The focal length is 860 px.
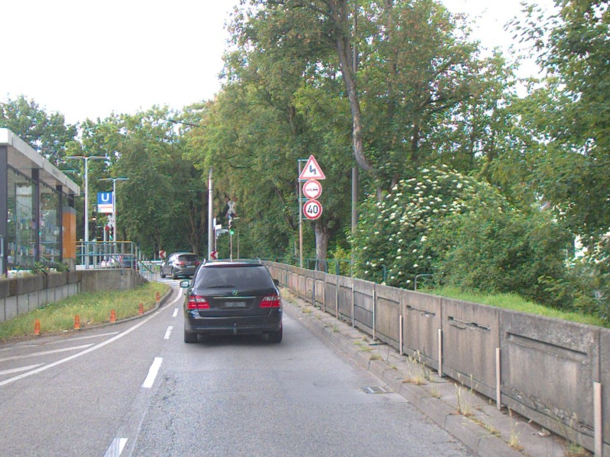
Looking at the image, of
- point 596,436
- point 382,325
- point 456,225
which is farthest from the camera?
point 456,225

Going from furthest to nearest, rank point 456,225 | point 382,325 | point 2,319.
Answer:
point 456,225
point 2,319
point 382,325

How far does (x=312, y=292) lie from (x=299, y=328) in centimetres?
531

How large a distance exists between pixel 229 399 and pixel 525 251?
1382 centimetres

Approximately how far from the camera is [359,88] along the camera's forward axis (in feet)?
91.9

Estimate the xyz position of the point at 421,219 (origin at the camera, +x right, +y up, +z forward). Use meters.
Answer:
(3.60, 0.25, 27.11)

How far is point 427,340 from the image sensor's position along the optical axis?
11.3 m

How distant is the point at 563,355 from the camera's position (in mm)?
6935

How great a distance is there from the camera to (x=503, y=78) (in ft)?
95.3

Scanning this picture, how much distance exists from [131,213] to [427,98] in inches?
1676

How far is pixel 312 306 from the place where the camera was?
23030 mm

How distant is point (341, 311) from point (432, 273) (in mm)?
8845

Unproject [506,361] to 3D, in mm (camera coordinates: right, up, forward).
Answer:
(1872, -1184, 8196)

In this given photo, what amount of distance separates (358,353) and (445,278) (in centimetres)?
1107

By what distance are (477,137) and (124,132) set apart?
46.0 meters

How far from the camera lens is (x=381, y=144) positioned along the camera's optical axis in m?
28.3

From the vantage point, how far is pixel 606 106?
482 inches

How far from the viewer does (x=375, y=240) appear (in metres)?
27.7

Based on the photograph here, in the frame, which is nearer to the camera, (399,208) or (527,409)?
(527,409)

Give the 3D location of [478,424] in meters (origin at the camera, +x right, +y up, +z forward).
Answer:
(1.51, -1.63, 7.61)

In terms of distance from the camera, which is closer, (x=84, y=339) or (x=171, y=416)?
(x=171, y=416)

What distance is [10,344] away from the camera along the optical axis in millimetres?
15059

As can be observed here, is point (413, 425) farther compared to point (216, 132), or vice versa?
point (216, 132)
